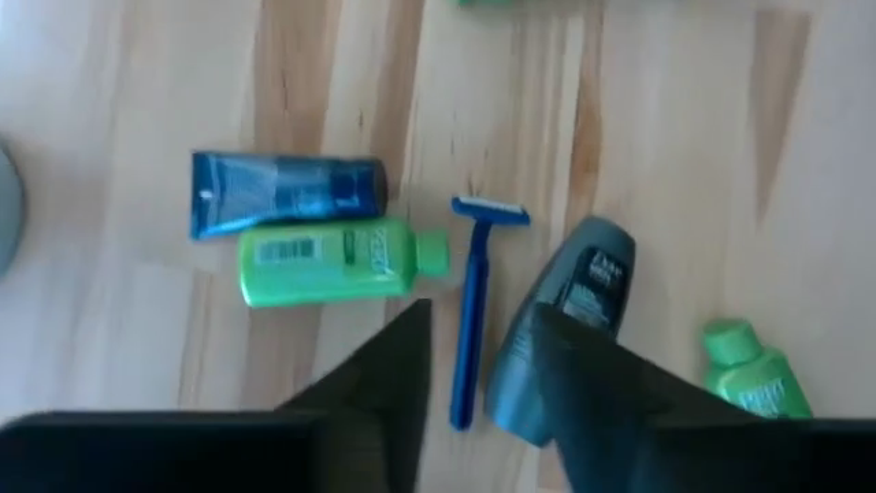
If a cursor that belongs on the blue razor seen at 490,212 sat on the green bottle seen at 353,259 instead, which way would it be off, left or right?
Answer:
Left
A person stands opposite the camera, facing it. Is 'reach left from the blue razor seen at 490,212' the right advice for getting the green bottle seen at 353,259?
Answer:
No
